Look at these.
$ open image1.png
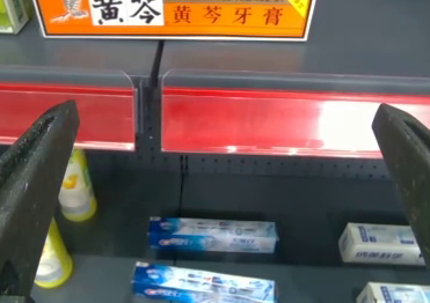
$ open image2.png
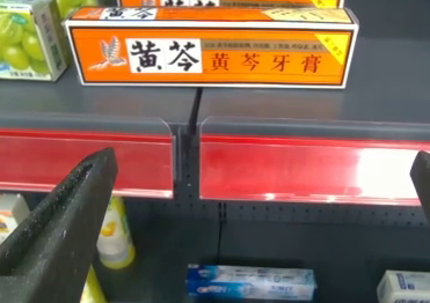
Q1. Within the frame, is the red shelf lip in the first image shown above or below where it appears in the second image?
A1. above

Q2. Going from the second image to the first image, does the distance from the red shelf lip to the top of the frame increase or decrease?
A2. decrease

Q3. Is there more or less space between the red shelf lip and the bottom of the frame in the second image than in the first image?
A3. less

